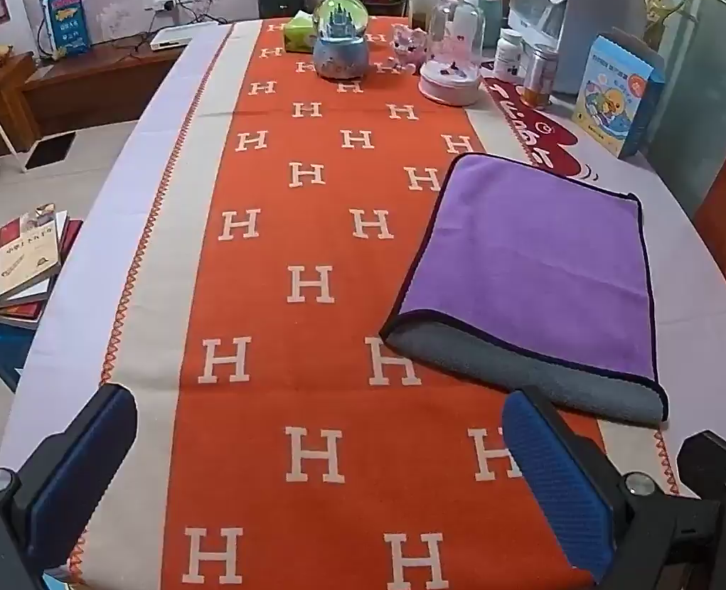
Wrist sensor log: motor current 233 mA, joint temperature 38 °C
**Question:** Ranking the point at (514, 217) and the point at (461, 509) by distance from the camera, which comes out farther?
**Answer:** point at (514, 217)

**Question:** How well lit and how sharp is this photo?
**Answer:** Evenly lit, fairly clear

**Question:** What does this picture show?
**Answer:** A two-fingered gripper is over a long table with a patterned cloth, a partly folded piece of fabric lying on it, and various small items at the far end.

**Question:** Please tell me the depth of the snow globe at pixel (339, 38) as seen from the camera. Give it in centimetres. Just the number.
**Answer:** 66.5

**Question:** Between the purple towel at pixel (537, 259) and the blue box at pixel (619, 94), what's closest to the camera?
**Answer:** purple towel

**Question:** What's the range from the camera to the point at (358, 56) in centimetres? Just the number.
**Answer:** 69.0

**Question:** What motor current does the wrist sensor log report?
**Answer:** The motor current is 233 mA.

